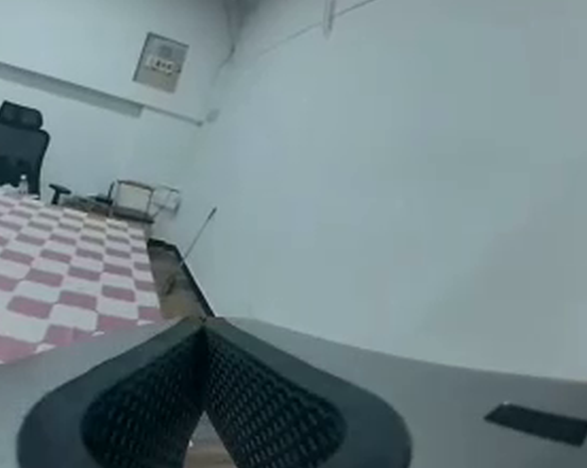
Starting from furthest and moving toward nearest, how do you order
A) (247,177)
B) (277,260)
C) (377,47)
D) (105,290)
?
1. (247,177)
2. (277,260)
3. (377,47)
4. (105,290)

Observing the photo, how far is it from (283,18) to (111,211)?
88.67 inches

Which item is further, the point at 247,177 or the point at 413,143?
the point at 247,177

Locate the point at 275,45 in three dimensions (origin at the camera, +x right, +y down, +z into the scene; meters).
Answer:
(-0.077, -1.432, 2.226)

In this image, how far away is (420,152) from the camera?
1164mm

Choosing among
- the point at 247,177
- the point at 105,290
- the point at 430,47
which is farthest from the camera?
the point at 247,177

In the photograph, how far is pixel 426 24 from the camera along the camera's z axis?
1.155m

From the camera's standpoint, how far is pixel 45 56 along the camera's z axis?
2.043m

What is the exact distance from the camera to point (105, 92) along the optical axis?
2.472 meters

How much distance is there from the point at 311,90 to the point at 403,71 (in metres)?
0.644

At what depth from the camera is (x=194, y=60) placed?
2841 millimetres

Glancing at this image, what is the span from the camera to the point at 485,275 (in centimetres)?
92.8

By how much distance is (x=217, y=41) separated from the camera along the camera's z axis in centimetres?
290.2

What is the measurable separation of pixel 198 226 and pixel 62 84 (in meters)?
1.912

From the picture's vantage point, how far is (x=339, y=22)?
162.0cm

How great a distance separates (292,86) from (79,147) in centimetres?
213.2

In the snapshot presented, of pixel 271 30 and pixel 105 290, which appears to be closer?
pixel 105 290

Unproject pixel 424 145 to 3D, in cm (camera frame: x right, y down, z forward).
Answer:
(48.1, -29.9, 115.3)

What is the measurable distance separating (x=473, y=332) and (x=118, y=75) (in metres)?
3.190

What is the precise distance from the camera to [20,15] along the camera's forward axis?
176.5 cm

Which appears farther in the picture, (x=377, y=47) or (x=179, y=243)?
(x=179, y=243)

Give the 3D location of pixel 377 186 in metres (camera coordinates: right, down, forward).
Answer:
(0.336, -0.182, 1.310)

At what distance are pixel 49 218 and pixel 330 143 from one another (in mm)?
1285
